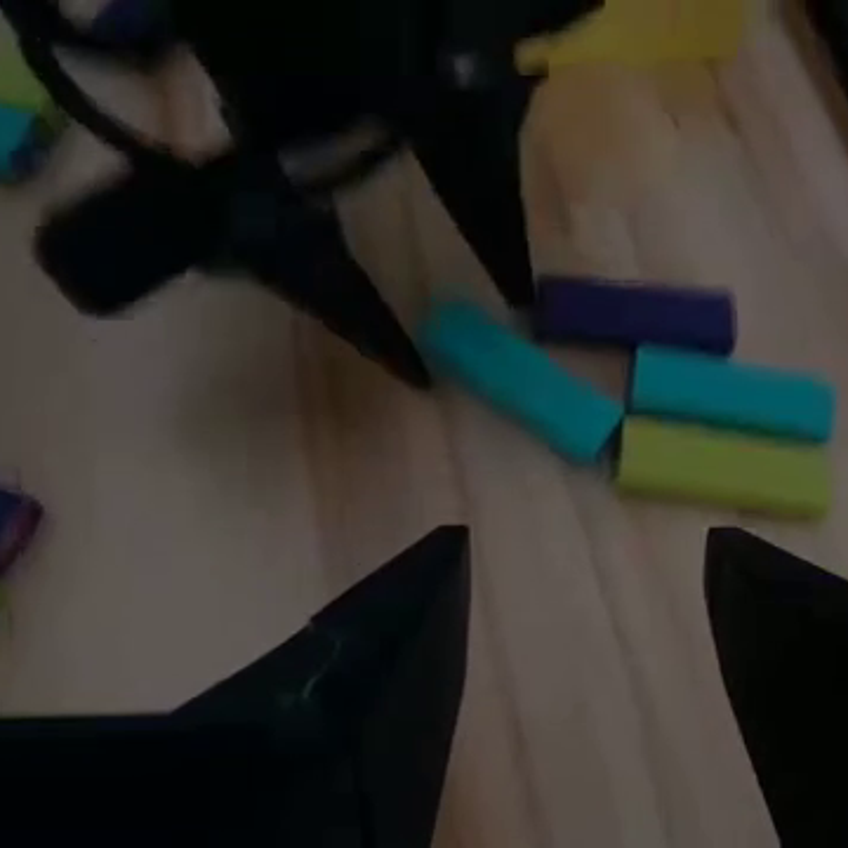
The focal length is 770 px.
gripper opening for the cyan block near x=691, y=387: 0.025 m
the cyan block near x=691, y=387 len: 0.074 m
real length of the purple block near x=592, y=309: 0.075 m
